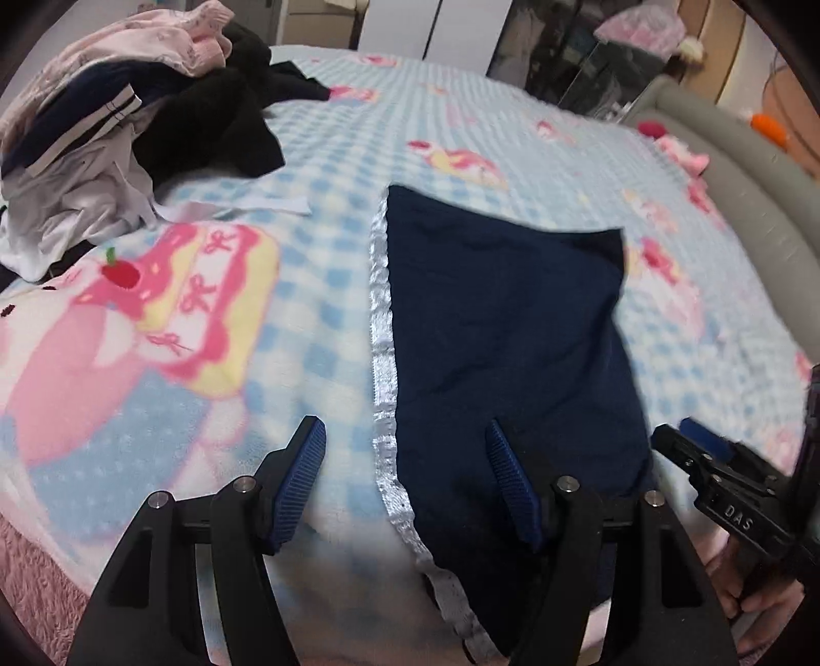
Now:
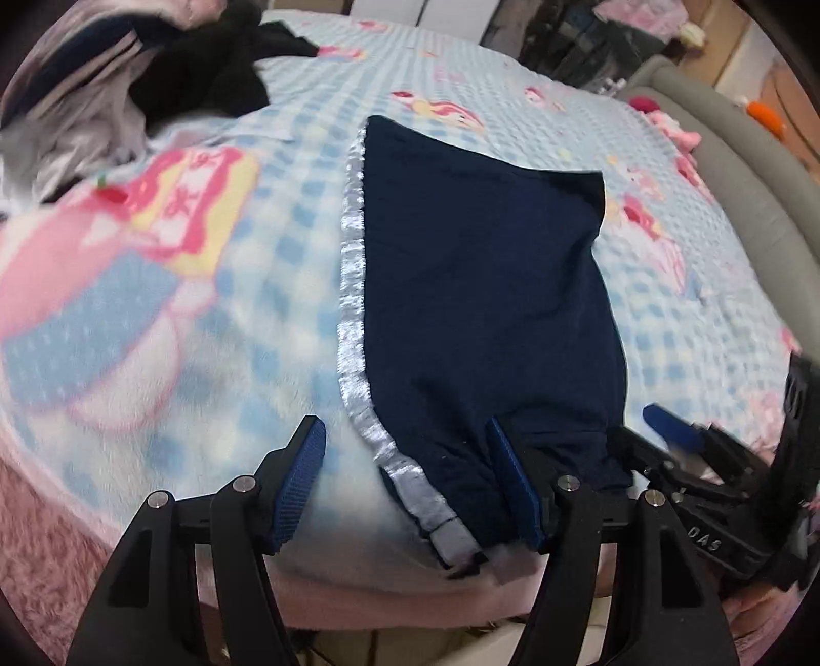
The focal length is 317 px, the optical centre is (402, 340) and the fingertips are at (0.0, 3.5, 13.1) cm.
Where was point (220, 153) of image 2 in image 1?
[235, 233]
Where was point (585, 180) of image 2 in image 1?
[605, 238]
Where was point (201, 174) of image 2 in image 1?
[217, 261]
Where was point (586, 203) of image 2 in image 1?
[606, 261]
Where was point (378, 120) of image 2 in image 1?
[399, 190]
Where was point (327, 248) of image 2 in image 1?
[358, 355]
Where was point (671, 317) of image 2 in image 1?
[692, 376]
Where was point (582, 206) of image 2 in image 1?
[604, 265]
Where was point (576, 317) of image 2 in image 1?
[599, 396]
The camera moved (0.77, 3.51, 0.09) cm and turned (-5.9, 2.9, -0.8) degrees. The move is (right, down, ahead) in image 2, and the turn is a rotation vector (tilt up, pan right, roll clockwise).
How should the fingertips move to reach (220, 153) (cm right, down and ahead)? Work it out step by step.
Same point in image 1: (235, 233)
Lens distortion: too large to triangulate
Depth: about 14.6 cm
Right of the camera: about -11.2 cm
Down from the camera: about -11.5 cm
Offset = (right, down, depth) - fingertips = (-11.2, -11.5, 14.6) - (0.0, 3.5, 13.1) = (-11.2, -15.0, 1.5) cm
Between the fingers? no
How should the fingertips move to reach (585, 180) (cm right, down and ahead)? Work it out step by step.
Same point in image 1: (605, 238)
Lens distortion: too large to triangulate
Depth: about 22.7 cm
Right of the camera: about 16.8 cm
Down from the camera: about -14.7 cm
Offset = (right, down, depth) - fingertips = (16.8, -14.7, 22.7) - (0.0, 3.5, 13.1) = (16.8, -18.2, 9.6) cm
Between the fingers? no
